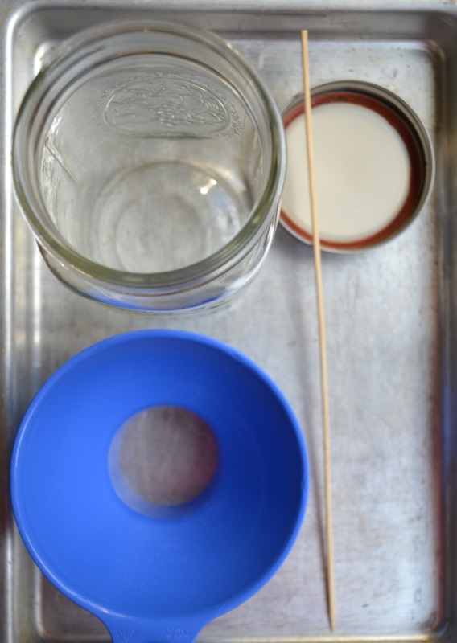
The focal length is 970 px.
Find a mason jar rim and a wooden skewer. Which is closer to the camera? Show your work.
Mason jar rim: pixel (39, 207), depth ~ 32.1 cm
Wooden skewer: pixel (322, 331), depth ~ 40.3 cm
Comparison: 32.1 < 40.3
Answer: mason jar rim
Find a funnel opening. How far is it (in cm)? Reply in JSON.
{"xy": [163, 461], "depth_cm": 41.4}
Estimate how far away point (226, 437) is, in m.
0.416
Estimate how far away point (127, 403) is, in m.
0.412
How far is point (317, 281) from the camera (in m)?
0.401
